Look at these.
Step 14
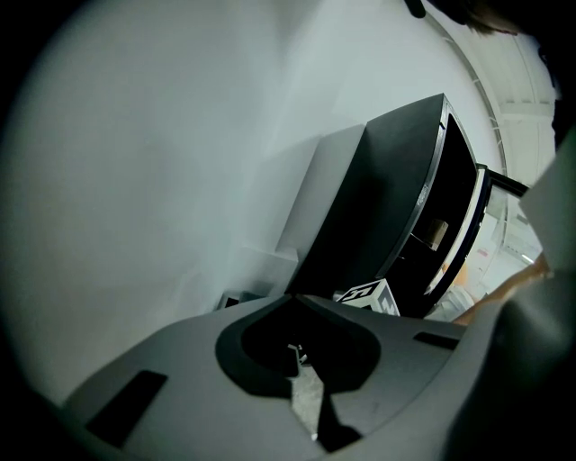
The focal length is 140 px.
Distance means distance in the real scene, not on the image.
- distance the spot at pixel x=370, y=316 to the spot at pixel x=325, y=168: 0.542 metres
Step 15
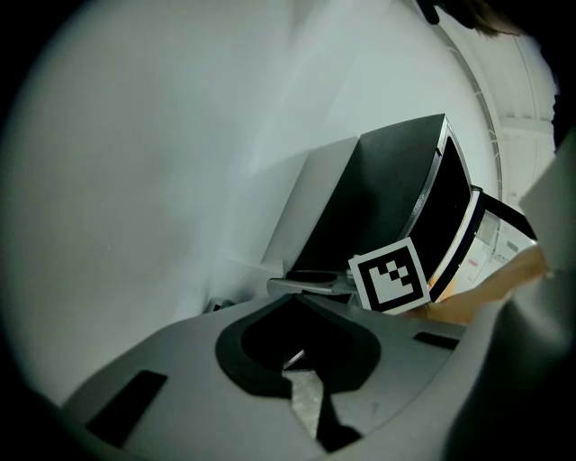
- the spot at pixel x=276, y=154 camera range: 0.395 metres
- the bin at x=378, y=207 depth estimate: 0.301 metres
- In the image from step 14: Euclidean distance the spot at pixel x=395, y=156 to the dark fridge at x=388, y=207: 0.153 metres
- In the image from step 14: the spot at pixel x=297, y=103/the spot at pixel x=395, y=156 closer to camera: the spot at pixel x=395, y=156
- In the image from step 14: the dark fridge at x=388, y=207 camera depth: 0.290 metres
